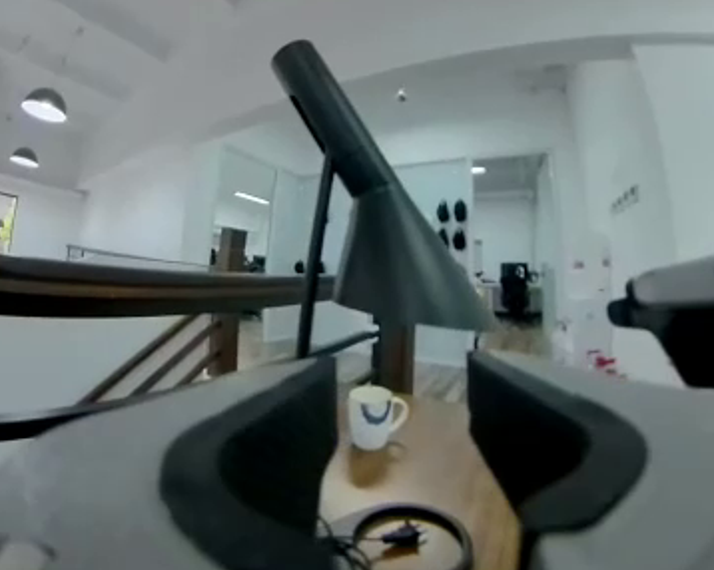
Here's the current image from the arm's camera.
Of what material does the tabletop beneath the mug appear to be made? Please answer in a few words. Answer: Wood or wood-effect laminate
Tell me the distance from the viewpoint to the surface at 651,363. Answer: Approx. 1.13 metres.
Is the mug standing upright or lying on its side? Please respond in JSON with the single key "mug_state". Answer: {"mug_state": "upright"}
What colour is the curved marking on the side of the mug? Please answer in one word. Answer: Blue
How far into the scene is the surface at 497,297, counting from the camera? Answer: Approx. 5.74 metres.
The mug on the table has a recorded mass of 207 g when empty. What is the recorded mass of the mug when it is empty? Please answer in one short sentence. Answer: The recorded mass of the empty mug is 207 g.
is the white cup near 375,413 nearer to camera compared to the surface at 515,266 Answer: Yes.
